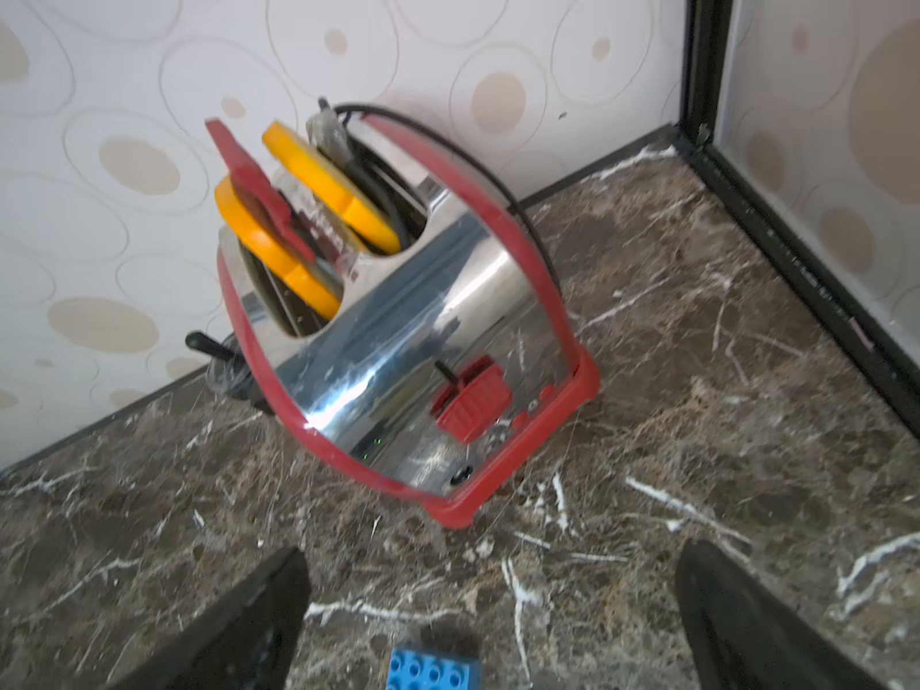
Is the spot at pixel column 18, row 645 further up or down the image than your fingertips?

The spot at pixel column 18, row 645 is further down in the image.

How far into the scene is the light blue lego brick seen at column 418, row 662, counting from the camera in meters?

Looks like 0.278 m.

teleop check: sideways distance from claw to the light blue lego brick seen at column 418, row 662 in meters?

That's 0.057 m to the left.

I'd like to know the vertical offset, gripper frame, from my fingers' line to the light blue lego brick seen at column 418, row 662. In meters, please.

The light blue lego brick seen at column 418, row 662 is 0.228 m down.

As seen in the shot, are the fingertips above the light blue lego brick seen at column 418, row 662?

Yes.

